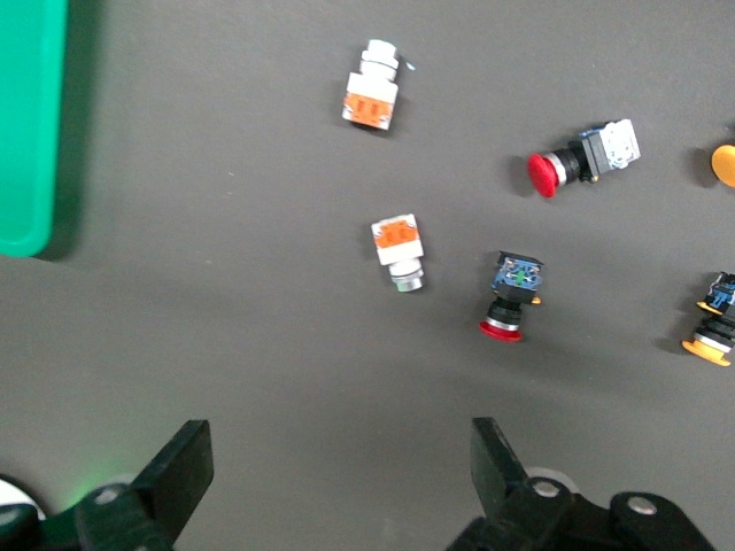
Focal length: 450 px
<question>How far back from the lens is the white buttons @ (372,98)? Report lengths in millimetres.</question>
<answer>It's 345 mm away.</answer>
<question>What depth does the camera see the point at (601,411) at? Report lengths in millimetres.</question>
<answer>Around 443 mm.</answer>
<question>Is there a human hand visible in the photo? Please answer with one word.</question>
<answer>No</answer>
<question>checking depth order, the point at (616,529) or the point at (621,420) nearer the camera?</question>
<answer>The point at (616,529) is closest.</answer>
<question>How far is the point at (593,348) from me, looking through this camera? Report lengths in millimetres.</question>
<answer>Roughly 424 mm.</answer>
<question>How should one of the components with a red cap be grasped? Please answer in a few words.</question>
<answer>Gently, by the sides of its body</answer>
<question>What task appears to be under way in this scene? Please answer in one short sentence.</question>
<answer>A gripper appears to be positioned to pick up small push-button components scattered on a grey surface.</answer>
